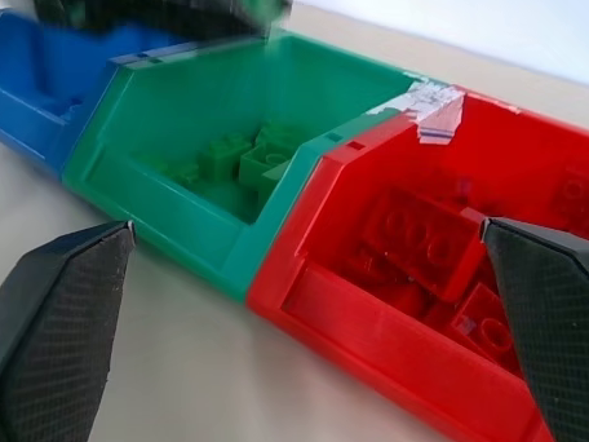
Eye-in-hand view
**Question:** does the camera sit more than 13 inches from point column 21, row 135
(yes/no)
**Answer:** no

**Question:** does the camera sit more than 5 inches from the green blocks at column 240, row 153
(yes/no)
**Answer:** yes

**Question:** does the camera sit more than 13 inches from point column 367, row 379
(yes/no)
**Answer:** no

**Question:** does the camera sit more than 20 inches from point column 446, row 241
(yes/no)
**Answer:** no

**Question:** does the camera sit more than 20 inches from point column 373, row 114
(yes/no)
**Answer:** no

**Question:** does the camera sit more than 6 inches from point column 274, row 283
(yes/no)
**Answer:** yes

